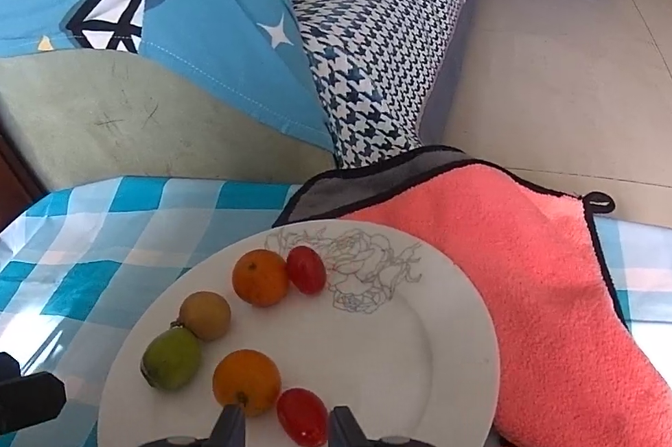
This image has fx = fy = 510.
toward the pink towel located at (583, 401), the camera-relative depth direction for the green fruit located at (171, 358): closer
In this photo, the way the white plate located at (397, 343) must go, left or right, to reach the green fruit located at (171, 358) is left.
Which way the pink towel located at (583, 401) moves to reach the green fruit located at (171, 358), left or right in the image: left.
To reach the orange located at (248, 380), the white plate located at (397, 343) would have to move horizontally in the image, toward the left.
